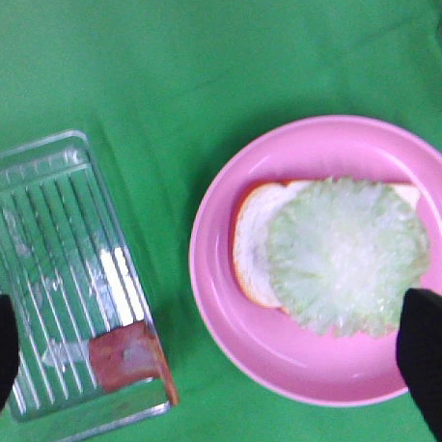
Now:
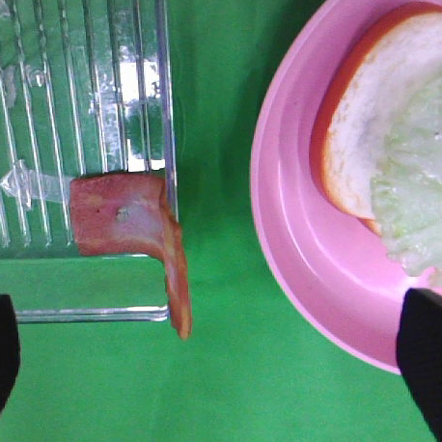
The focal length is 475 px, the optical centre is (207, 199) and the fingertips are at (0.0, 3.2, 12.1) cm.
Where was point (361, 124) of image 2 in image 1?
[251, 253]
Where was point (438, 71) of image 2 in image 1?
[278, 213]
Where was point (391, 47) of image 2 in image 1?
[249, 208]
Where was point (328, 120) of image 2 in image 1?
[232, 256]
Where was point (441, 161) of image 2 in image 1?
[302, 260]
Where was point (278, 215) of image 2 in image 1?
[225, 323]
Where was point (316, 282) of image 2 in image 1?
[267, 361]
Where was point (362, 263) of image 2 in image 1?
[293, 338]
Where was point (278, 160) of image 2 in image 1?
[212, 287]
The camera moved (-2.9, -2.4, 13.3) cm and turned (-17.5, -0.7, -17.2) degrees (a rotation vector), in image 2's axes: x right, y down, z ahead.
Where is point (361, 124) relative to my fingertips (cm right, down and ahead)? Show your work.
Match in image 1: (251, 253)
Lens distortion: small
Corrected for the turn = (251, 253) rotated by (17.5, 0.7, 17.2) degrees = (261, 120)
Disparity in x = 261 − 361 = -100 px
Pixels from centre = 261 − 207 = 54 px
Depth = (focal length × move right − pixels from centre × move ahead) / disparity = (475 × (-2.9) − 54 × 13.3) / (-100) = (-1377.5 − 718.2) / (-100) = -2095.7 / (-100) = 21.0 cm
Right of the camera = (x − centre x) × depth / focal length = (361 − 207) × 21.0 / 475 = 6.8 cm
Down from the camera = (y − centre y) × depth / focal length = (124 − 199) × 21.0 / 475 = -3.3 cm
Offset = (right, down, depth) − fingertips = (6.8, -3.3, 21.0) − (0.0, 3.2, 12.1) = (6.8, -6.5, 8.9) cm
Is that point where the fingertips would close? no
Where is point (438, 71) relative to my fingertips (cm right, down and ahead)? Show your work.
Match in image 1: (278, 213)
Lens distortion: small
Corrected for the turn = (278, 213) rotated by (17.5, 0.7, 17.2) degrees = (301, 89)
Disparity in x = 301 − 438 = -137 px
Pixels from centre = 301 − 207 = 94 px
Depth = (focal length × move right − pixels from centre × move ahead) / disparity = (475 × (-2.9) − 94 × 13.3) / (-137) = (-1377.5 − 1250.2) / (-137) = -2627.7 / (-137) = 19.2 cm
Right of the camera ≈ 9.2 cm
Down from the camera ≈ -5.1 cm
Offset = (right, down, depth) − fingertips = (9.2, -5.1, 19.2) − (0.0, 3.2, 12.1) = (9.2, -8.3, 7.1) cm
Is that point where the fingertips would close? no
